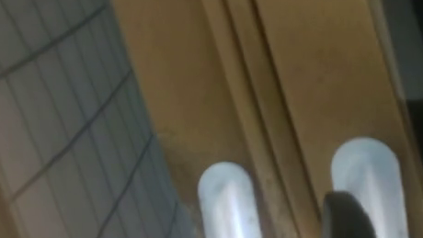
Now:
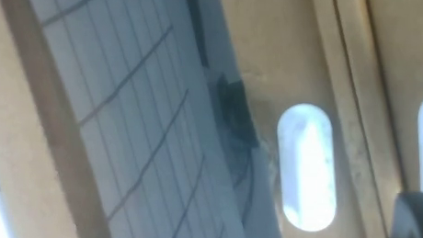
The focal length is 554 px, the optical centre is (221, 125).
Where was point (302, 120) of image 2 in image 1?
[222, 180]
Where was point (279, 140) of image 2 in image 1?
[200, 202]
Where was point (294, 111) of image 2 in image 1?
[213, 171]
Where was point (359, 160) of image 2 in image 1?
[283, 219]
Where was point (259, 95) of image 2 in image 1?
[176, 156]
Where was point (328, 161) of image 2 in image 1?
[252, 221]
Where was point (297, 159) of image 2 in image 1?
[219, 222]
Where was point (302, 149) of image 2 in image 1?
[223, 211]
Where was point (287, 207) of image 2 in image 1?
out of view
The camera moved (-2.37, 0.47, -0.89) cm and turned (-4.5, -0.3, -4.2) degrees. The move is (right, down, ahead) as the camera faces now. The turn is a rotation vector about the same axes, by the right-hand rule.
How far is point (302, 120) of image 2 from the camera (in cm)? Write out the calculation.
Same point in image 1: (222, 180)
Lens distortion: small
With the camera's turn undone = (222, 180) rotated by (4.5, 0.3, 4.2) degrees = (222, 136)
Parallax in x = 222 − 302 = -80 px
Pixels from centre = 222 − 221 = 1 px
Depth = (focal length × move right − pixels from centre × move ahead) ÷ parallax = (554 × (-2.37) − 1 × (-0.89)) ÷ (-80) = (-1312.98 − (-0.89)) ÷ (-80) = -1312.09 ÷ (-80) = 16.4 cm
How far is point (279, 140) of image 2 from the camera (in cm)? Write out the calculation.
Same point in image 1: (200, 202)
Lens distortion: small
With the camera's turn undone = (200, 202) rotated by (4.5, 0.3, 4.2) degrees = (199, 156)
Parallax in x = 199 − 279 = -80 px
Pixels from centre = 199 − 221 = -22 px
Depth = (focal length × move right − pixels from centre × move ahead) ÷ parallax = (554 × (-2.37) − (-22) × (-0.89)) ÷ (-80) = (-1312.98 − 19.58) ÷ (-80) = -1332.56 ÷ (-80) = 16.7 cm
